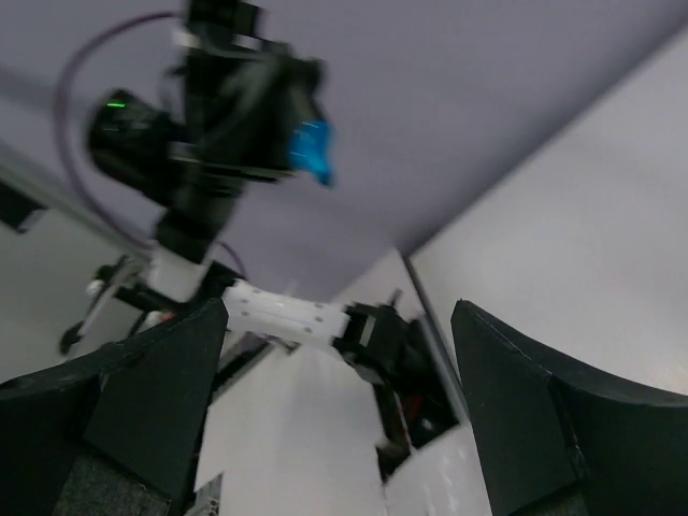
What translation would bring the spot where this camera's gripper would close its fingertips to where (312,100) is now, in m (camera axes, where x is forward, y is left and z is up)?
(0.048, 0.013, 0.091)

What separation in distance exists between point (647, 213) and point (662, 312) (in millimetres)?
137

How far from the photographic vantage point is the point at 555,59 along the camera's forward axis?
2.224 feet

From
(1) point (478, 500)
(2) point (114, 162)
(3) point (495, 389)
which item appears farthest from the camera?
(1) point (478, 500)

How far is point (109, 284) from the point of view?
86.2cm

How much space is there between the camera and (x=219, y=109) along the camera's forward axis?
24.2 centimetres

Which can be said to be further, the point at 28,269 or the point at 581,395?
the point at 28,269

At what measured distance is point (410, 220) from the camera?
804 mm

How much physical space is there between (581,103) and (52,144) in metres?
0.860

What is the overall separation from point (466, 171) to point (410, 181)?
0.103m

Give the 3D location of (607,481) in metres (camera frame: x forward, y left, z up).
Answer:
(0.061, -0.037, -0.033)

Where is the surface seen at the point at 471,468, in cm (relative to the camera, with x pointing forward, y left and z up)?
(46.5, -13.1, -23.7)

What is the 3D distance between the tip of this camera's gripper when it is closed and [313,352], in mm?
713

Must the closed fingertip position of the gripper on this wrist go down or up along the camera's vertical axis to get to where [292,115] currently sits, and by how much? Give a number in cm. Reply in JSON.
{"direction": "up", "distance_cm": 8.4}

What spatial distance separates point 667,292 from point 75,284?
2.578 metres

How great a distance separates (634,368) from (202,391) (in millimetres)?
435

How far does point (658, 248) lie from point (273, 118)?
0.457 m

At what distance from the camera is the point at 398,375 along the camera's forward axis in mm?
546

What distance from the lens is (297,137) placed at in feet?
0.620

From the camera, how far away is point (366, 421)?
2.060 ft

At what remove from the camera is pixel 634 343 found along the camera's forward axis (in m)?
0.424

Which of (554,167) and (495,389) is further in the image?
(554,167)

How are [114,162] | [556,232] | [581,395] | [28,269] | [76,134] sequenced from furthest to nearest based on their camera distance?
1. [28,269]
2. [76,134]
3. [556,232]
4. [114,162]
5. [581,395]

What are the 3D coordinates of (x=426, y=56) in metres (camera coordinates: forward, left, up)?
(0.651, -0.113, 0.308)

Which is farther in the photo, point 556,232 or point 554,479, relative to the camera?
point 556,232

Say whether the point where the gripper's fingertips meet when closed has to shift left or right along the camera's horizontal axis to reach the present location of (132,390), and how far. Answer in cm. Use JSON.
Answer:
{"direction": "left", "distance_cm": 4.1}

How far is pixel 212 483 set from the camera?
2.676 ft
